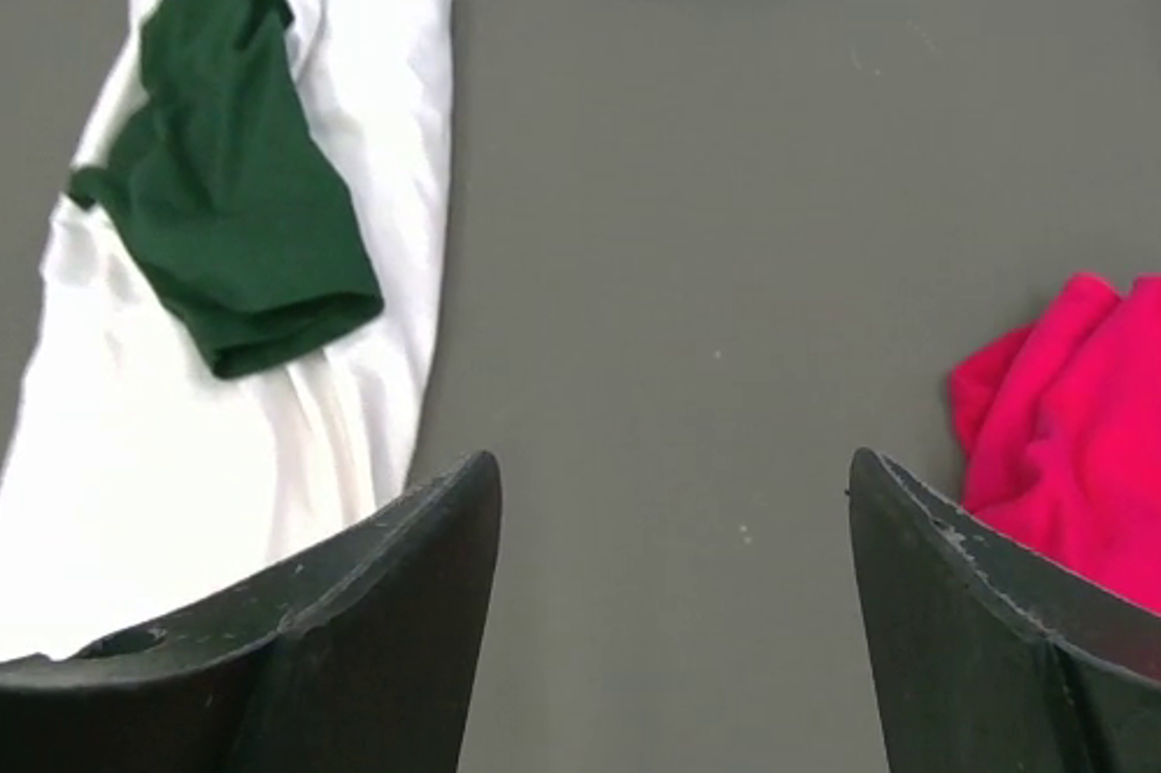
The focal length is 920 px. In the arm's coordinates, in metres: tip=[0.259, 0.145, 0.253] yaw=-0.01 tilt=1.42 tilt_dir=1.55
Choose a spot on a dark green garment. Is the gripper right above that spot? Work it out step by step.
Dark green garment: pixel (222, 196)
Going straight down, the gripper lands at: (638, 715)
Gap right in the image ~ -0.191 m
Gap up in the image ~ 0.203 m
Image right, in the arm's axes = (cos(yaw), sin(yaw)) = (cos(-0.01), sin(-0.01)) = (1.000, -0.010)
Image up, in the arm's axes = (-sin(yaw), cos(yaw)) = (0.010, 1.000)
Move = gap right * image right + gap up * image up = -0.191 * (1.000, -0.010) + 0.203 * (0.010, 1.000) = (-0.189, 0.205) m
New position = tip + move = (0.259, 0.145) + (-0.189, 0.205) = (0.070, 0.350) m
Distance to move = sqrt((-0.189)**2 + 0.205**2) = 0.279 m
Lined up (within 0.02 m)? 0.279 >= 0.02, so no
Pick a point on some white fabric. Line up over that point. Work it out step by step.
White fabric: pixel (161, 478)
Going straight down, the gripper lands at: (638, 715)
Gap right in the image ~ -0.192 m
Gap up in the image ~ 0.081 m
Image right, in the arm's axes = (cos(yaw), sin(yaw)) = (cos(-0.01), sin(-0.01)) = (1.000, -0.010)
Image up, in the arm's axes = (-sin(yaw), cos(yaw)) = (0.010, 1.000)
Move = gap right * image right + gap up * image up = -0.192 * (1.000, -0.010) + 0.081 * (0.010, 1.000) = (-0.191, 0.083) m
New position = tip + move = (0.259, 0.145) + (-0.191, 0.083) = (0.068, 0.228) m
Distance to move = sqrt((-0.191)**2 + 0.083**2) = 0.208 m
Lined up to begin with (within 0.02 m)? 0.208 >= 0.02, so no
